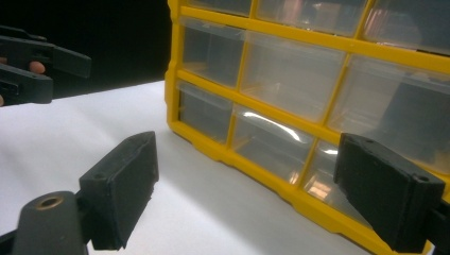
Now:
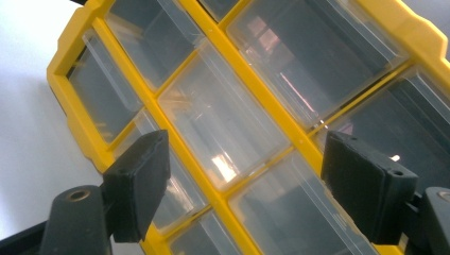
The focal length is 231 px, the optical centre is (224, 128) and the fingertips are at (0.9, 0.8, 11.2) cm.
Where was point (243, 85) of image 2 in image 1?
[289, 40]
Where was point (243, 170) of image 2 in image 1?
[326, 96]
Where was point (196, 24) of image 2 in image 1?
[236, 27]
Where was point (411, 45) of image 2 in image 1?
out of view
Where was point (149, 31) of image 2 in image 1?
[209, 58]
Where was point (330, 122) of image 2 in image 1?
[365, 16]
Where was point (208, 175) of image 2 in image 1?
[306, 118]
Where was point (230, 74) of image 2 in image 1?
[275, 39]
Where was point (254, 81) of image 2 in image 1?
[294, 32]
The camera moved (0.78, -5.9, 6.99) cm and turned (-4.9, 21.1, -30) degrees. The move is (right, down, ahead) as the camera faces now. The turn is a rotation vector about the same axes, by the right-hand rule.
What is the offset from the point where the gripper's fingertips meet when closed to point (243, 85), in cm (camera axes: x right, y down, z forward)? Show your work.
In image 1: (289, 40)
Lens distortion: small
Without the rotation = (289, 40) rotated by (4.9, -21.1, 30) degrees = (245, 46)
Disparity in y = 46 − 85 = -39 px
Pixels from centre = 46 − 128 = -82 px
Depth = (focal length × move down − pixels from centre × move ahead) / disparity = (231 × (-5.9) − (-82) × 6.99) / (-39) = (-1362.9 − (-573.18)) / (-39) = -789.72 / (-39) = 20.2 cm
Right of the camera = (x − centre x) × depth / focal length = (243 − 224) × 20.2 / 231 = 1.7 cm
Down from the camera = (y − centre y) × depth / focal length = (85 − 128) × 20.2 / 231 = -3.8 cm
From the fingertips = (right, down, depth) − fingertips = (1.7, -3.8, 20.2) − (0.9, 0.8, 11.2) = (0.8, -4.6, 9.0) cm
Between the fingers? no
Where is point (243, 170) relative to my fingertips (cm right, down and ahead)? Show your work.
In image 1: (326, 96)
Lens distortion: small
Without the rotation = (326, 96) rotated by (4.9, -21.1, 30) degrees = (246, 110)
Disparity in y = 110 − 170 = -60 px
Pixels from centre = 110 − 128 = -18 px
Depth = (focal length × move down − pixels from centre × move ahead) / disparity = (231 × (-5.9) − (-18) × 6.99) / (-60) = (-1362.9 − (-125.82)) / (-60) = -1237.08 / (-60) = 20.6 cm
Right of the camera = (x − centre x) × depth / focal length = (243 − 224) × 20.6 / 231 = 1.7 cm
Down from the camera = (y − centre y) × depth / focal length = (170 − 128) × 20.6 / 231 = 3.7 cm
From the fingertips = (right, down, depth) − fingertips = (1.7, 3.7, 20.6) − (0.9, 0.8, 11.2) = (0.8, 2.9, 9.4) cm
Between the fingers? no
